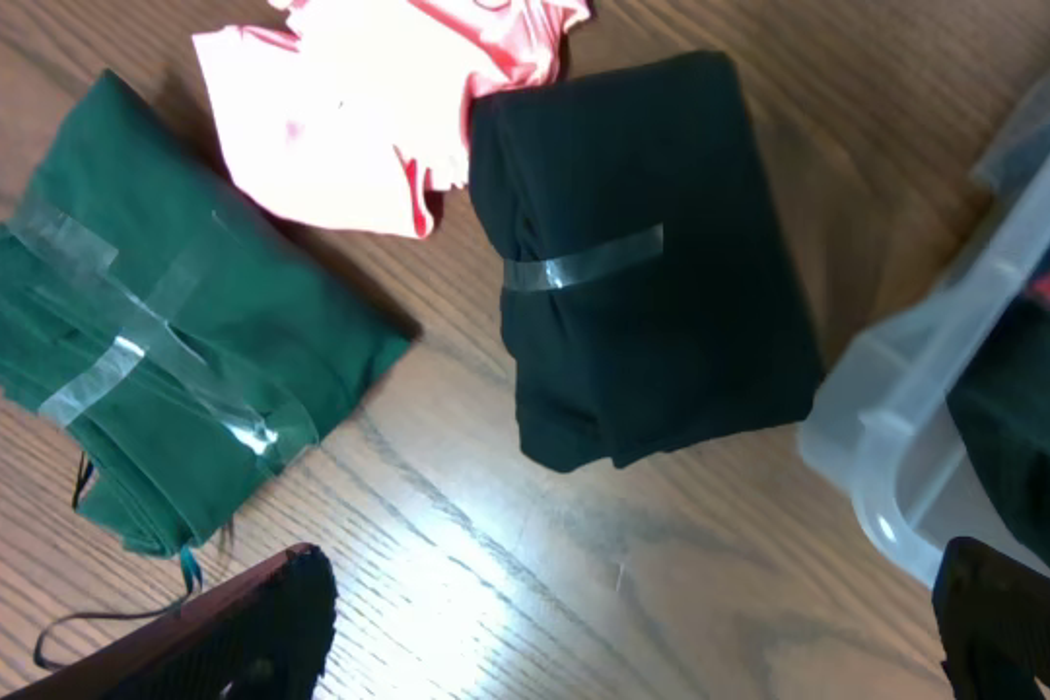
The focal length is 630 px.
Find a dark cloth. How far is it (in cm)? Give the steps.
Location: (665, 352)
Endpoints: (602, 74), (679, 445)
Apparent size = √((679 - 602)² + (445 - 74)²) = 379 px
Real size ≈ 16.4 cm
Distance from the camera = focal length × real size / apparent size = 630 × 16.4 / 379 = 27.3 cm
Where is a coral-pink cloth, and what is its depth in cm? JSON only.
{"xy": [341, 96], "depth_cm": 28.6}
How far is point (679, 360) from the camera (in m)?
0.268
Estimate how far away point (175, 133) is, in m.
0.307
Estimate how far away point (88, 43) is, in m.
0.308
